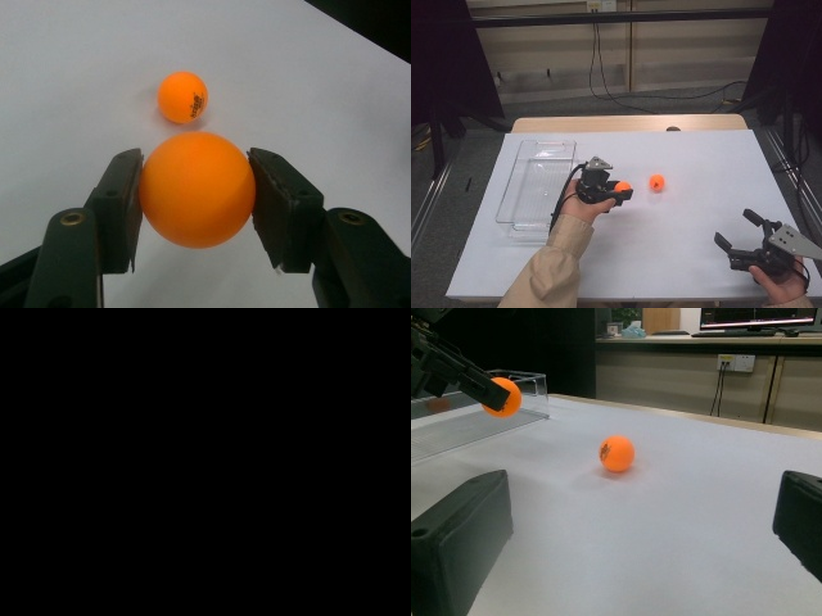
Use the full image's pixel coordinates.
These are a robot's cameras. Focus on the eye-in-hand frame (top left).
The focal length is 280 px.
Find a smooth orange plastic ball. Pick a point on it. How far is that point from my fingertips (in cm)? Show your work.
Where the fingertips would meet: pixel (191, 172), depth ~ 11.4 cm
Smooth orange plastic ball: pixel (198, 191), depth ~ 7.1 cm
Forward = object depth - fingertip depth = 7.1 - 11.4 = -4.3 cm
Right of the fingertips ~ -0.2 cm
Down from the fingertips ~ 0.2 cm
Total distance = sqrt(forward**2 + right**2 + down**2) = sqrt((-4.3)**2 + (-0.2)**2 + 0.2**2) = 4.3 cm
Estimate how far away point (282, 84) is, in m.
0.293
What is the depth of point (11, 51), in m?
0.238
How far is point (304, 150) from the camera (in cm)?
24.7
